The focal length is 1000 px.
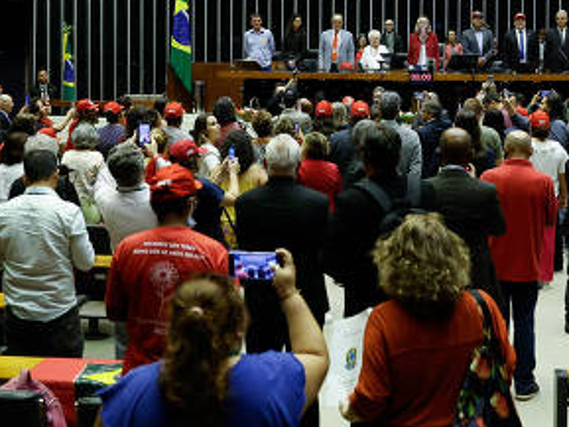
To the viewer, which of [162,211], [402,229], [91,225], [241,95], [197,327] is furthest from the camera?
[241,95]

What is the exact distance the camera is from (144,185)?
5212mm

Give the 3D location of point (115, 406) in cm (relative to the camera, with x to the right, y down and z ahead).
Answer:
(-33, 38, 211)

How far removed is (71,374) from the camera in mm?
3935

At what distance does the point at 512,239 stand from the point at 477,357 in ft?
8.63

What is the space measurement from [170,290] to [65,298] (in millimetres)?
1208

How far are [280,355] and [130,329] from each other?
1.47 m

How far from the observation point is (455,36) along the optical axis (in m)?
16.2

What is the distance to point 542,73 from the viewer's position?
13.7m

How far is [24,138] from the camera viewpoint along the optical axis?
5987 mm

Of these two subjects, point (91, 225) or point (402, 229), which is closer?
point (402, 229)

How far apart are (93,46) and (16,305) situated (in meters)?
14.2

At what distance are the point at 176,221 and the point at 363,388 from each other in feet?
3.64

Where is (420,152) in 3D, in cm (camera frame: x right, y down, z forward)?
(94, -42, 688)

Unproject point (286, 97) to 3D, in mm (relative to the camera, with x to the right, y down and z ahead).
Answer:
(25, -1341, 11500)

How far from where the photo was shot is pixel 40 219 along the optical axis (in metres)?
4.36

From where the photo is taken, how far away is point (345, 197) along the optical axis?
13.9 ft

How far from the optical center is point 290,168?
438 centimetres

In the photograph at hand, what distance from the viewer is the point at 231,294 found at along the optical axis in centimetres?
209

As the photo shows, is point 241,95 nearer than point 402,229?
No

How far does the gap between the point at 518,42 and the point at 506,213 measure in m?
9.57

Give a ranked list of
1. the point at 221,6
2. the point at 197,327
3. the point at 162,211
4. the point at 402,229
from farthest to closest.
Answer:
the point at 221,6 → the point at 162,211 → the point at 402,229 → the point at 197,327
